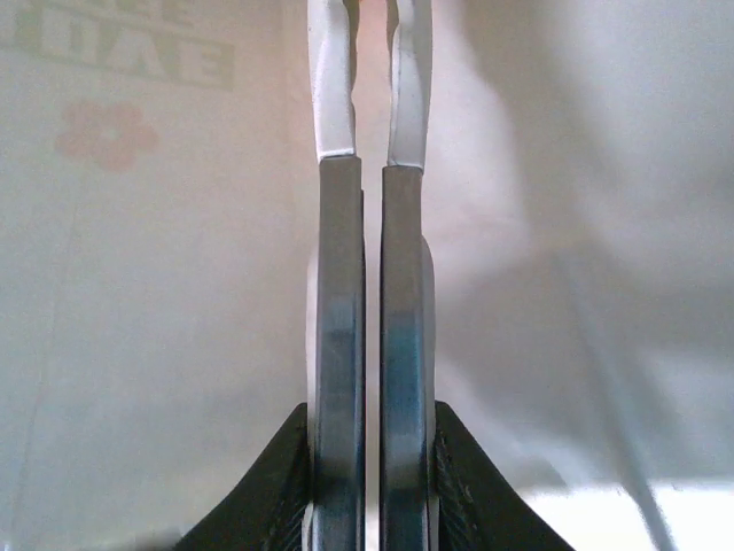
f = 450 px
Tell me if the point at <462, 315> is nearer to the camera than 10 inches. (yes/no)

yes

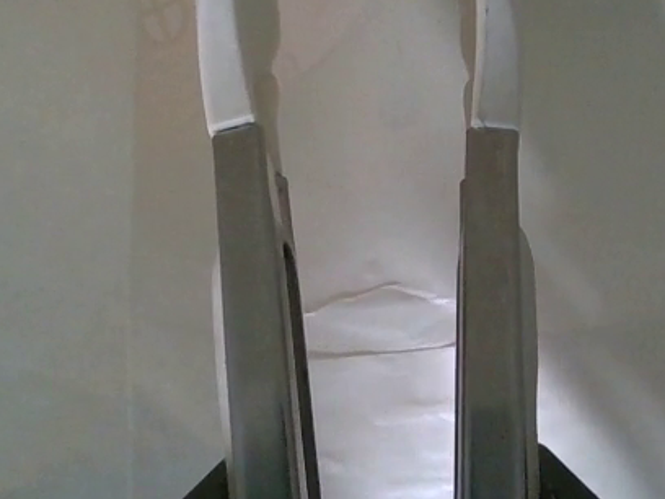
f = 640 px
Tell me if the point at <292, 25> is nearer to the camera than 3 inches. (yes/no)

no

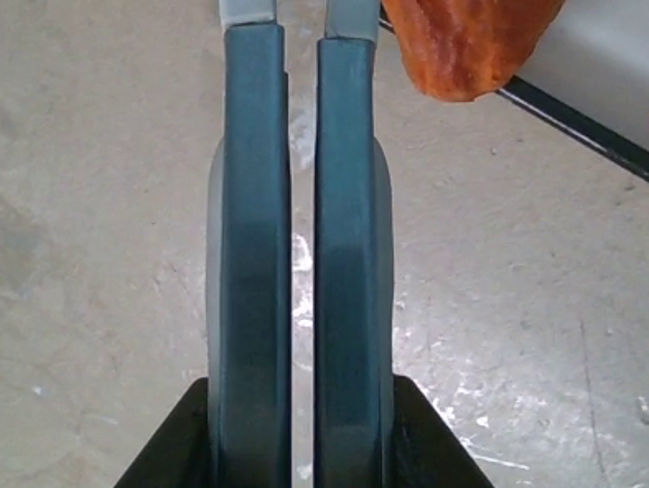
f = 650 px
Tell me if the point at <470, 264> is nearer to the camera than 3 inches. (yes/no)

no

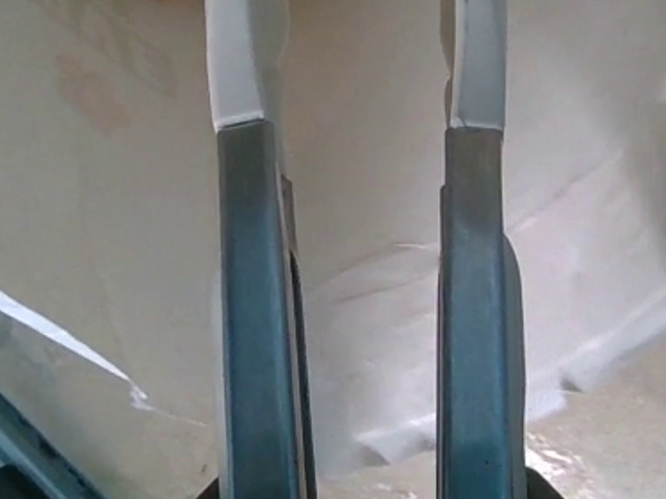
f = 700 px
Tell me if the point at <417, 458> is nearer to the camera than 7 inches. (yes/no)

no

